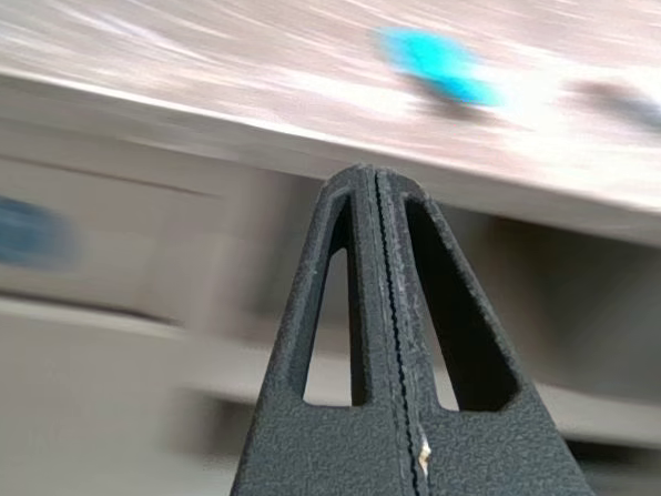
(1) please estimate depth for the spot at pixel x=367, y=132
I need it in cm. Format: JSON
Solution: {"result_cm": 51.0}
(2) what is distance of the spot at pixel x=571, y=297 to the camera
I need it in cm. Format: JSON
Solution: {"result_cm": 93.9}
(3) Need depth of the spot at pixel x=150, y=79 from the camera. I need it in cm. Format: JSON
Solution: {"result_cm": 46.3}
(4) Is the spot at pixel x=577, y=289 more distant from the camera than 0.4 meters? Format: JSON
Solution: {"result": true}
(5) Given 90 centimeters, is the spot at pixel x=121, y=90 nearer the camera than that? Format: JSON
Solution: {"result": true}
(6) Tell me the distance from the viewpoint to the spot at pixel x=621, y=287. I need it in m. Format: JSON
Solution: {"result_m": 0.850}
